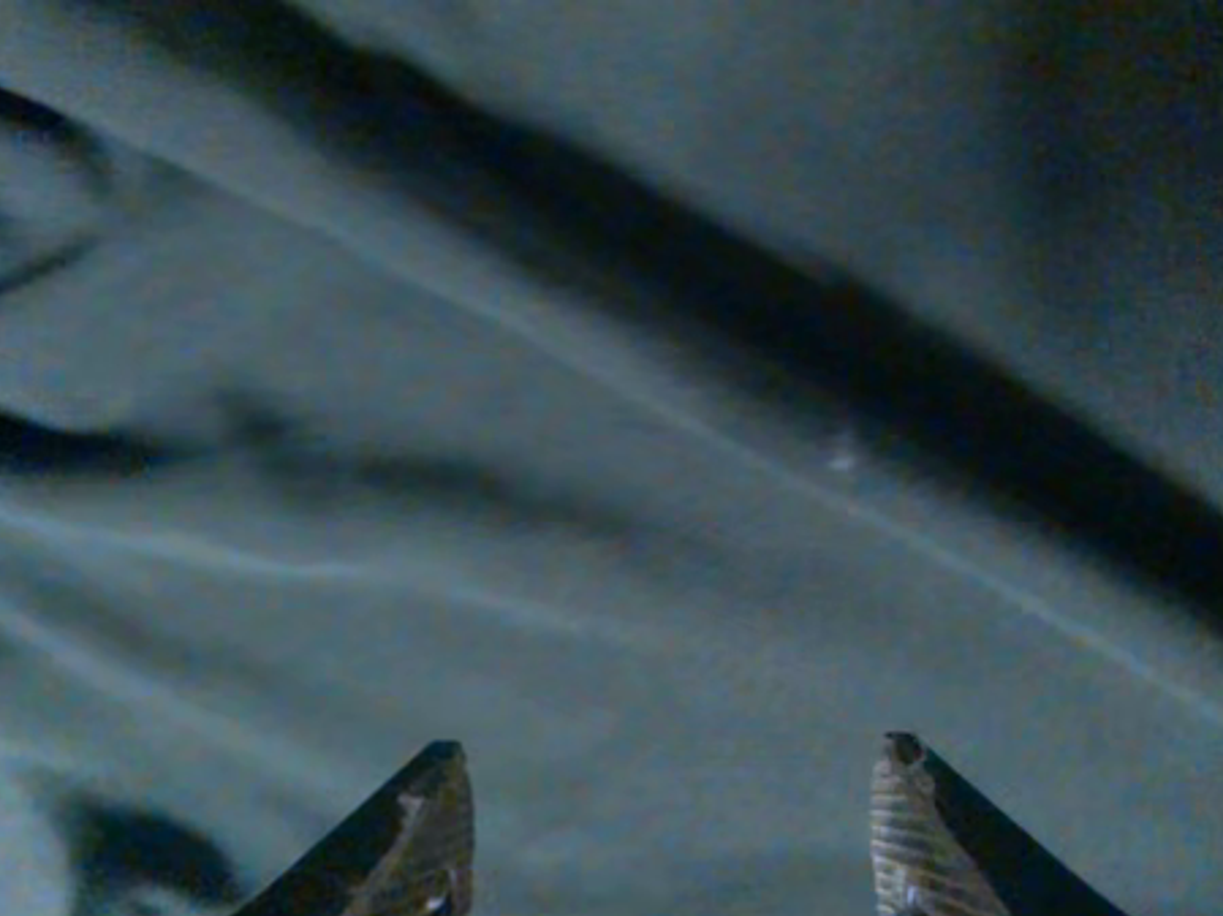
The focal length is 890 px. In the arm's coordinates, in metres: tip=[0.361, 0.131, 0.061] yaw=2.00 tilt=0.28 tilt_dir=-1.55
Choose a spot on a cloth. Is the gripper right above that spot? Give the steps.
Cloth: at (640, 392)
Going straight down, the gripper lands at: (771, 548)
Offset right in the picture ≈ -0.026 m
Offset up in the picture ≈ 0.028 m
Picture right, in the arm's axes = (cos(yaw), sin(yaw)) = (cos(2.00), sin(2.00)) = (-0.416, 0.909)
Picture up, in the arm's axes = (-sin(yaw), cos(yaw)) = (-0.909, -0.416)
Move = offset right × picture right + offset up × picture up = -0.026 × (-0.416, 0.909) + 0.028 × (-0.909, -0.416) = (-0.015, -0.035) m
Goal = tip + move = (0.361, 0.131) + (-0.015, -0.035) = (0.346, 0.096) m
Length of the move = √((-0.015)² + (-0.035)²) = 0.038 m
Lined up (within 0.02 m)? 0.038 ≥ 0.02, so no
